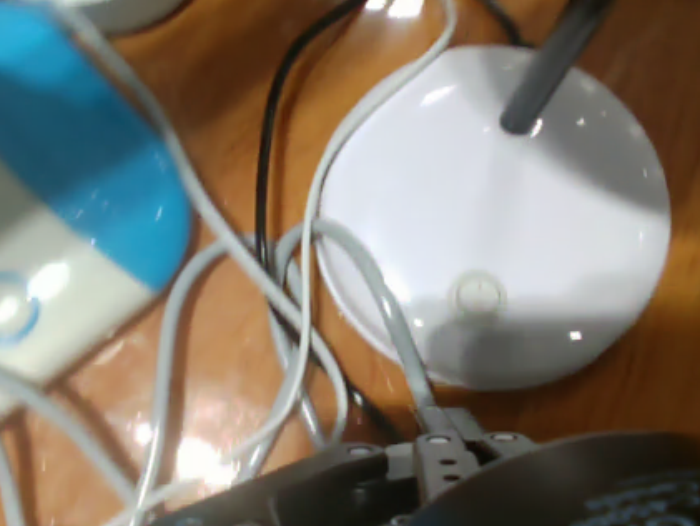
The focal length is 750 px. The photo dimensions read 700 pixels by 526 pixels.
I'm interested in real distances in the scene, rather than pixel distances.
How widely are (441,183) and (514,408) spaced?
96 mm

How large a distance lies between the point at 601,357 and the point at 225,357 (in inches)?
6.09

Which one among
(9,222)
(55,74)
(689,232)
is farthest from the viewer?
(689,232)

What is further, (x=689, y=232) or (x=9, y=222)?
(x=689, y=232)

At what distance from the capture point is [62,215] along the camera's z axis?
282 mm

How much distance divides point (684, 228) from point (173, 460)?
0.233m

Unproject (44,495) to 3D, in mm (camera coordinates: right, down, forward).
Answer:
(-120, 91, 293)

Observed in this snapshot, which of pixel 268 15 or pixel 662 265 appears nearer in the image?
pixel 662 265

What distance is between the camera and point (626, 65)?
0.341m

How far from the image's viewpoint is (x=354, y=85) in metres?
0.331

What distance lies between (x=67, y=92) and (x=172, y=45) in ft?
0.179

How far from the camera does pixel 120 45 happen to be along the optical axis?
0.328m

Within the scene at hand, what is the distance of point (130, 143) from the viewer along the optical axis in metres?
0.297

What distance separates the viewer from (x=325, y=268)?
30.2 cm

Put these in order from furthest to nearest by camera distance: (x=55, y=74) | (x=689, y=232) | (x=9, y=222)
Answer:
(x=689, y=232) → (x=55, y=74) → (x=9, y=222)

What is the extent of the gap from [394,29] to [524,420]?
178mm

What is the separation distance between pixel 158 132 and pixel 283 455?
0.458 ft

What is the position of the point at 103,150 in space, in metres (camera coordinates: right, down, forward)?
(-0.097, -0.044, 0.293)

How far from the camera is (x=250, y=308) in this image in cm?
31.2

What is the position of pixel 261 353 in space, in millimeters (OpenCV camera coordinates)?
(-36, 37, 309)

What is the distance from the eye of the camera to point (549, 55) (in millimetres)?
244

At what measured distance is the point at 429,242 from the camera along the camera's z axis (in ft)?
0.959

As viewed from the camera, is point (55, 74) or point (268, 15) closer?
point (55, 74)
